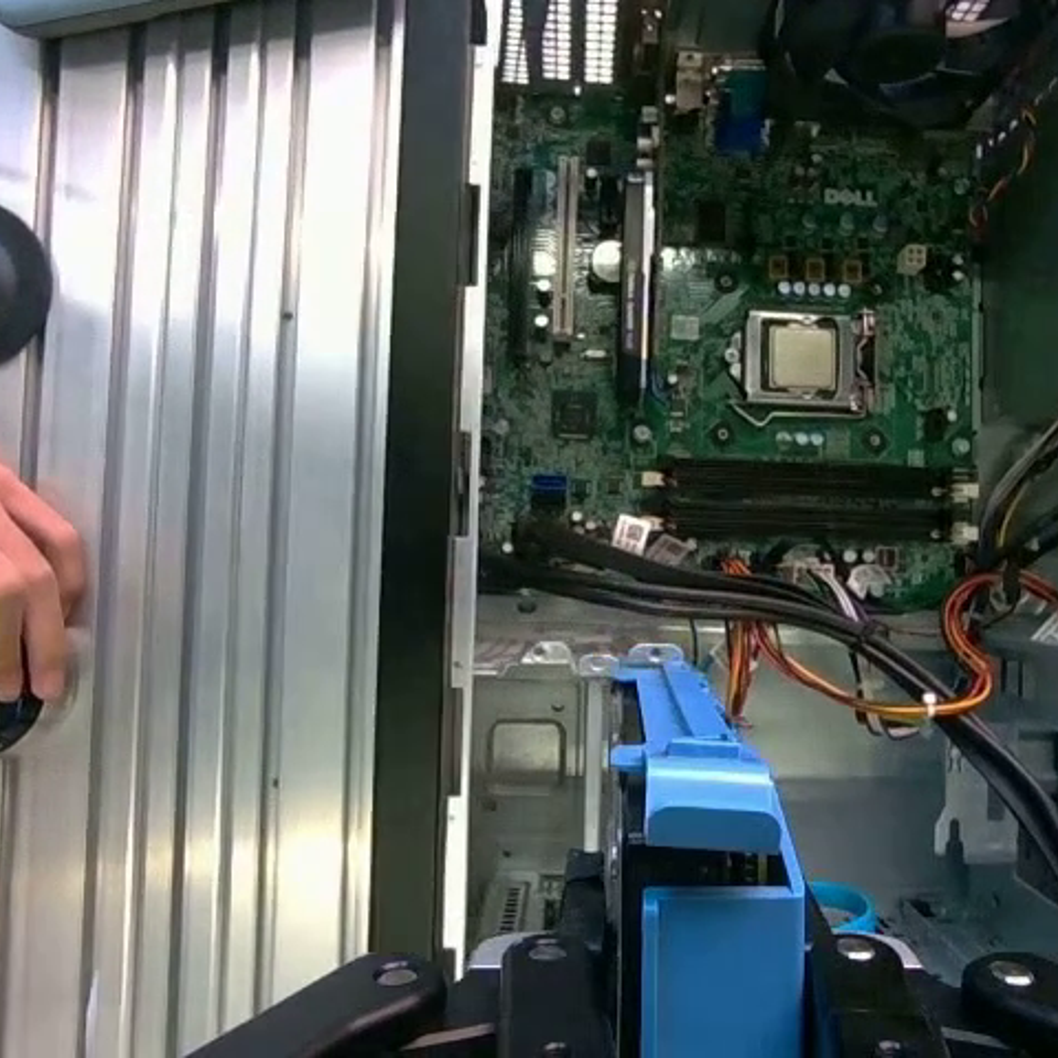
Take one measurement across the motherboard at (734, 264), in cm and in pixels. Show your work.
Real size ~ 22.0 cm
Edge pixels: (724, 549), (742, 67)
Size in pixels = sqrt((742 - 724)**2 + (549 - 67)**2) = 482 px
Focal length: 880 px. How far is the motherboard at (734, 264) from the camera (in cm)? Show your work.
Depth = focal length * real size / size in pixels = 880 * 22.0 / 482 = 40.2 cm
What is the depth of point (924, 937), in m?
0.392
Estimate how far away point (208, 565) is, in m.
0.417
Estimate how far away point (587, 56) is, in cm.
38.9
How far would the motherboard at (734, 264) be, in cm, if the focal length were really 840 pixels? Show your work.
Depth = focal length * real size / size in pixels = 840 * 22.0 / 482 = 38.3 cm
